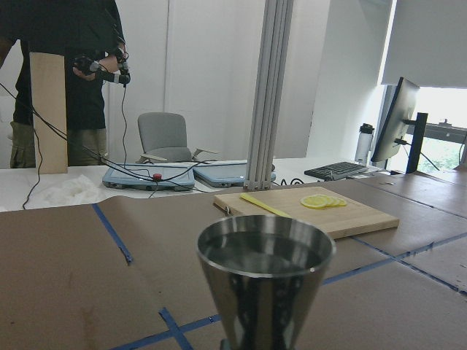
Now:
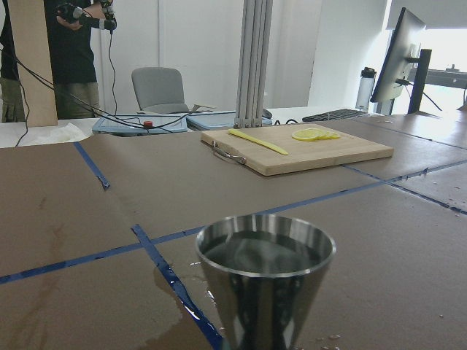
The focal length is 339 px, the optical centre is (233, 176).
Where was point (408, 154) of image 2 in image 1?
[413, 224]
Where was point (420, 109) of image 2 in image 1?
[418, 169]
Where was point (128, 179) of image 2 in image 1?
[150, 251]
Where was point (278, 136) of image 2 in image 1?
[288, 202]
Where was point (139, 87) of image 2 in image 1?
[144, 132]
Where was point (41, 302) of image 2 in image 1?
out of view
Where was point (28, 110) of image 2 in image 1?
[41, 159]
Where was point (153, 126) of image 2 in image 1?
[162, 179]
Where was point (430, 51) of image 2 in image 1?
[426, 115]
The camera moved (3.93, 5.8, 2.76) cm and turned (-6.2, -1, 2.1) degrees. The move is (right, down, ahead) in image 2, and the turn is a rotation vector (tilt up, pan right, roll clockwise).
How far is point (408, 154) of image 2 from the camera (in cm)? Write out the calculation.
Same point in image 1: (413, 224)
Lens distortion: small
Without the rotation = (413, 224) rotated by (6.2, 1, -2.1) degrees = (420, 181)
Disparity in y = 181 - 154 = 27 px
Pixels from centre = 181 - 176 = 5 px
Depth = (focal length × move down - pixels from centre × move ahead) / disparity = (339 × 5.8 - 5 × 2.76) / 27 = (1966.2 - 13.8) / 27 = 1952.4 / 27 = 72.3 cm
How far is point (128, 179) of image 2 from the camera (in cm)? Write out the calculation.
Same point in image 1: (150, 251)
Lens distortion: small
Without the rotation = (150, 251) rotated by (6.2, 1, -2.1) degrees = (160, 216)
Disparity in y = 216 - 179 = 37 px
Pixels from centre = 216 - 176 = 40 px
Depth = (focal length × move down - pixels from centre × move ahead) / disparity = (339 × 5.8 - 40 × 2.76) / 37 = (1966.2 - 110.4) / 37 = 1855.8 / 37 = 50.2 cm
